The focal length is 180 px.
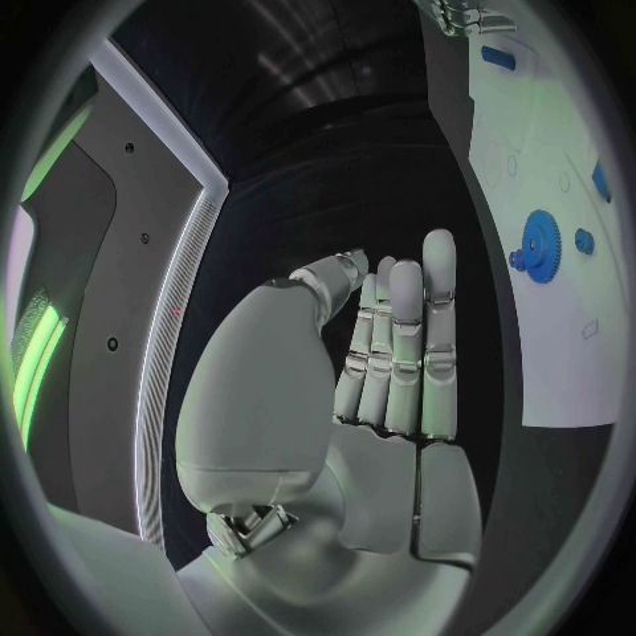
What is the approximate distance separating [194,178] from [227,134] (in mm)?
494

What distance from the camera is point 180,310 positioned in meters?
1.26

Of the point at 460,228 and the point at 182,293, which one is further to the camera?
the point at 182,293

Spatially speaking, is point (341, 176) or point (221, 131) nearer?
point (341, 176)

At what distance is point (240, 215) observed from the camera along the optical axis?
1171 millimetres

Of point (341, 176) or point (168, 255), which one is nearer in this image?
point (341, 176)

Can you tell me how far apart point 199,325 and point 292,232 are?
85.6cm

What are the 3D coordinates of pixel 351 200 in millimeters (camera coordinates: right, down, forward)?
(146, -427, 742)

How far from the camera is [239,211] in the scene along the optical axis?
3.918ft

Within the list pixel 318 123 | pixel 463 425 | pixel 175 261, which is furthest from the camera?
pixel 175 261

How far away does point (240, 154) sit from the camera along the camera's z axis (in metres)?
1.24

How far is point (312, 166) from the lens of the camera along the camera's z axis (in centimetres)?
92.3

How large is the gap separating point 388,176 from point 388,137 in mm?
266

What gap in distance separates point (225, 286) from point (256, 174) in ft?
2.59

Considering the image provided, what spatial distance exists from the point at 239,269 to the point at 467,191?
1208 mm

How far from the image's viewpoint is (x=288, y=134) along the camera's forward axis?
3.401ft

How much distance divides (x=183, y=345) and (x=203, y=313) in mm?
339

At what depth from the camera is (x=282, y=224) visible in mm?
916

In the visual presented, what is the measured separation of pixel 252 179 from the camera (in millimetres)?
1226

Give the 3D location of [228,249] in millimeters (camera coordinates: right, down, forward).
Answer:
(-639, -387, 1135)

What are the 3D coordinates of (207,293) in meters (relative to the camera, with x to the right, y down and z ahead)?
(-0.810, -0.145, 1.147)

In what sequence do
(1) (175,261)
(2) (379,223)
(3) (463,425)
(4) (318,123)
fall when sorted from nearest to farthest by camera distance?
(3) (463,425)
(2) (379,223)
(4) (318,123)
(1) (175,261)

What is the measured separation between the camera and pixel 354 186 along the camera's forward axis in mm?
753
